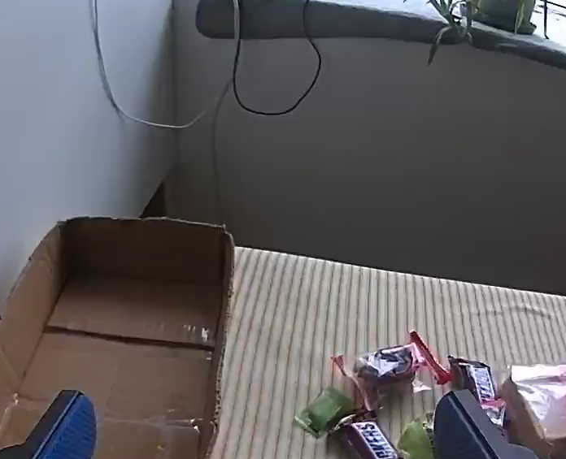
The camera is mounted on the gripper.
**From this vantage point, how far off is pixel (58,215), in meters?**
0.484 meters

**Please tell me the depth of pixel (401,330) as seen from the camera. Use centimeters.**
42.8 centimeters

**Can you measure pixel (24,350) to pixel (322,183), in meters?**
0.599 meters

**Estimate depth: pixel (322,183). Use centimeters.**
85.3 centimeters

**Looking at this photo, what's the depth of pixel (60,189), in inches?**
19.0 inches

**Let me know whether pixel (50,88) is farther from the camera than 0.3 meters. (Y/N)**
Y

